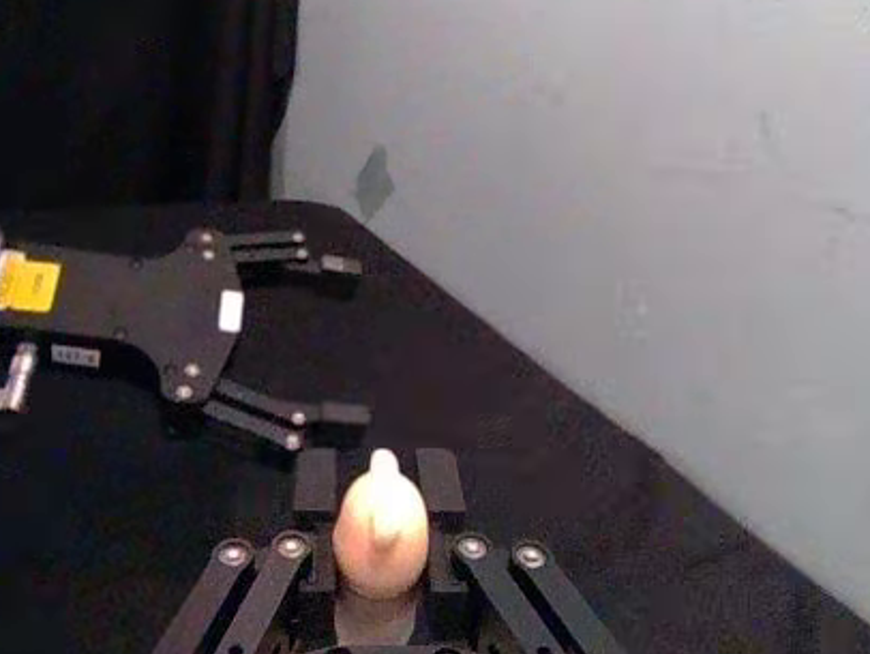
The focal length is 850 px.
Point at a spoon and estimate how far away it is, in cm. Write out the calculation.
Pixel: (380, 530)
Edges: (335, 525), (429, 525)
Apparent size = 429 - 335 = 94 px
True size ≈ 1.5 cm
Distance from the camera = focal length × true size / apparent size = 850 × 1.5 / 94 = 13.6 cm
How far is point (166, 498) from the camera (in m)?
0.419
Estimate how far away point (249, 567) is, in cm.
12.9
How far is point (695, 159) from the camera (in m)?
0.475
